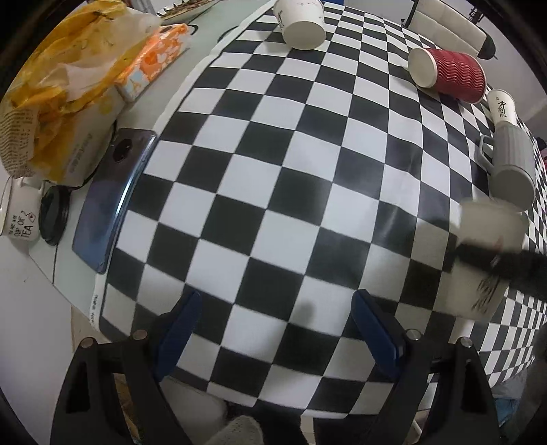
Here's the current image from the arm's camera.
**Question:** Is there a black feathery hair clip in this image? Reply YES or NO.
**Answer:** NO

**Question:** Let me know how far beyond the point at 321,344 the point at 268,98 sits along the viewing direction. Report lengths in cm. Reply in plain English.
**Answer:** 3.8 cm more distance.

